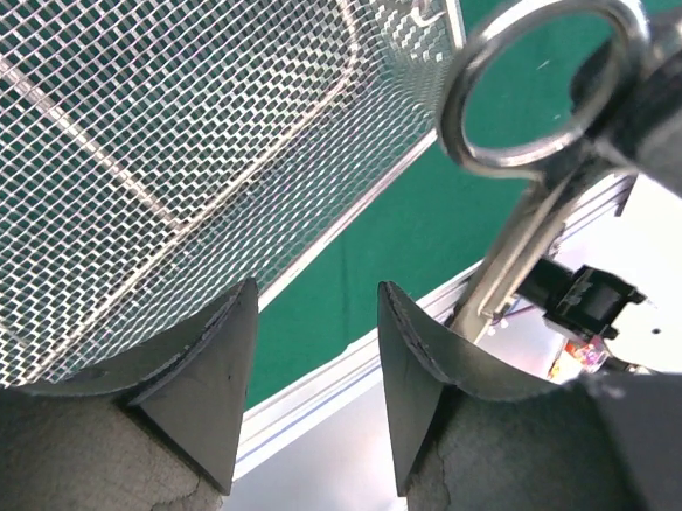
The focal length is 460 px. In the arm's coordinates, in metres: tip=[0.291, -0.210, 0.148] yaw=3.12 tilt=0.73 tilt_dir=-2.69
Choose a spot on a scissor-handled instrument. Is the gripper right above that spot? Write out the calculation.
Scissor-handled instrument: pixel (544, 75)
Going straight down, the gripper lands at: (170, 161)
Gap right in the picture: about 0.353 m
Gap up in the picture: about -0.008 m, ignoring height (the point only appears above the landing spot because of the viewpoint)
Picture right, in the arm's axes = (cos(yaw), sin(yaw)) = (cos(3.12), sin(3.12)) = (-1.000, 0.022)
Picture up, in the arm's axes = (-sin(yaw), cos(yaw)) = (-0.022, -1.000)
Move = gap right * picture right + gap up * picture up = 0.353 * (-1.000, 0.022) + (-0.008) * (-0.022, -1.000) = (-0.353, 0.016) m
Goal = tip + move = (0.291, -0.210) + (-0.353, 0.016) = (-0.062, -0.194) m
Length of the move = sqrt((-0.353)^2 + 0.016^2) = 0.353 m
Lined up (within 0.02 m)? 0.353 >= 0.02, so no
